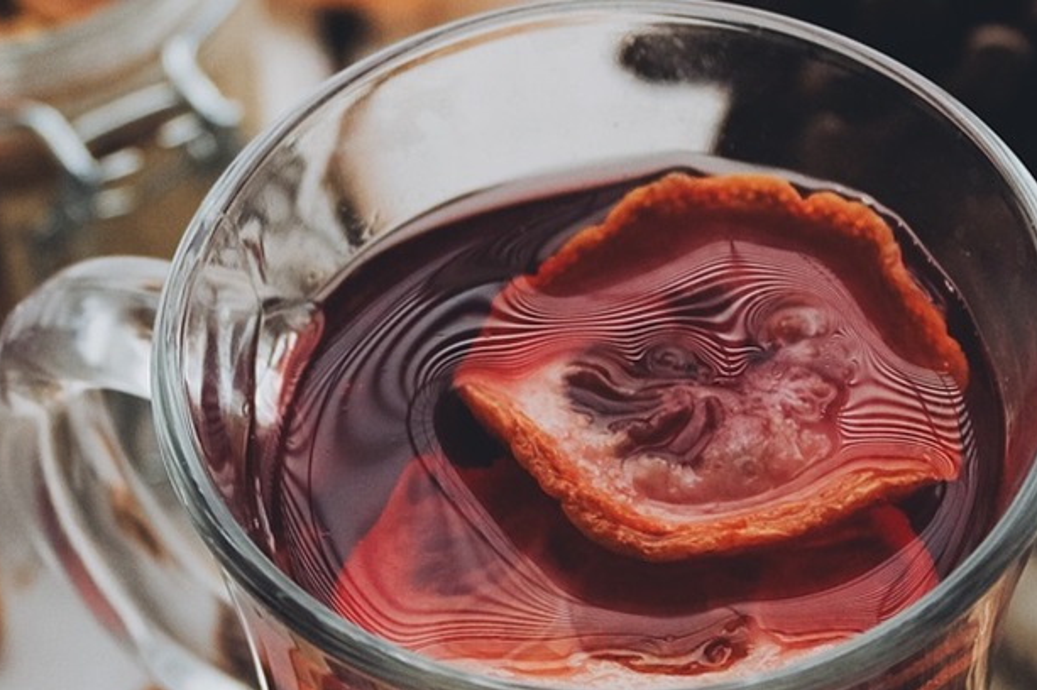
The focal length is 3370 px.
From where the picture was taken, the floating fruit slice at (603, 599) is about 28 centimetres away.
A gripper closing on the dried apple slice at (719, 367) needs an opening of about 4 centimetres.
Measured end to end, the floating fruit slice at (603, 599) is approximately 5 centimetres.
